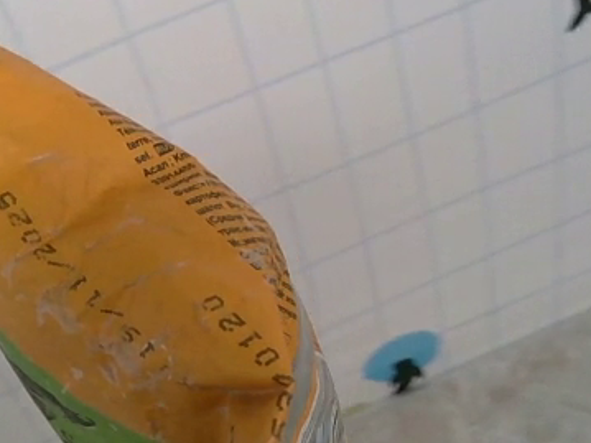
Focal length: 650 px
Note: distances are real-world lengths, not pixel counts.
* **straight-line distance the point at (x=65, y=46) to the point at (x=153, y=198):** 41 cm.
* **the large orange snack packet seen at (x=84, y=275) compared to the point at (x=86, y=88), nearer:** The large orange snack packet seen at (x=84, y=275).
* **the point at (x=535, y=134) minus the point at (x=153, y=198) depth:** 55 cm.
* **depth reading for the point at (x=389, y=328):** 69 cm.
* **closer to viewer the point at (x=209, y=139) vs the point at (x=521, y=377):** The point at (x=209, y=139).
* **camera-to-point at (x=65, y=46) distance:** 46 cm.
